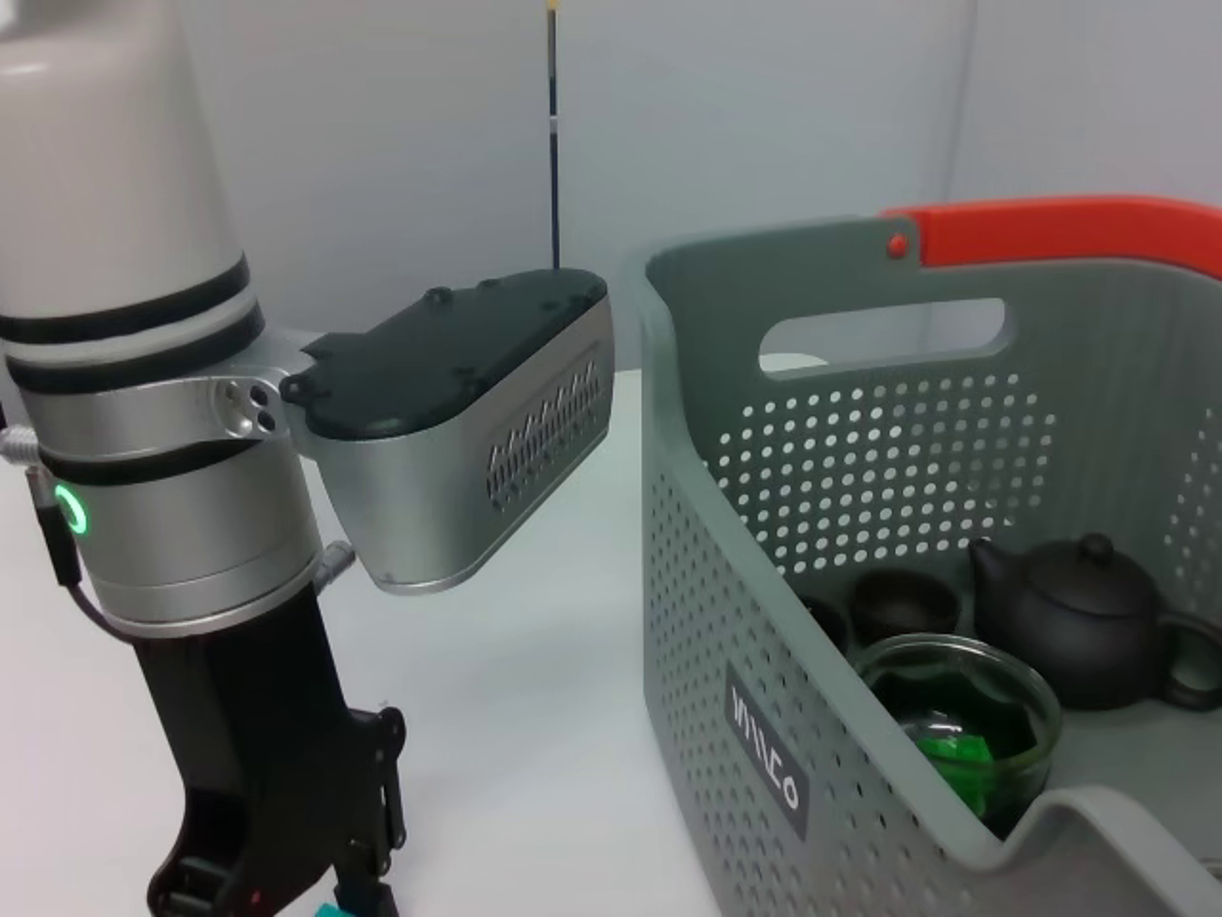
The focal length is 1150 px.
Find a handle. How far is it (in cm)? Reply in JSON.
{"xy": [1190, 702], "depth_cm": 49.4}
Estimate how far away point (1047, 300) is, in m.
0.490
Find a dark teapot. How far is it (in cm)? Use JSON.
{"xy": [1075, 610], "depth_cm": 48.0}
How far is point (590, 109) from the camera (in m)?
0.828
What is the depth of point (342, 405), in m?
0.253
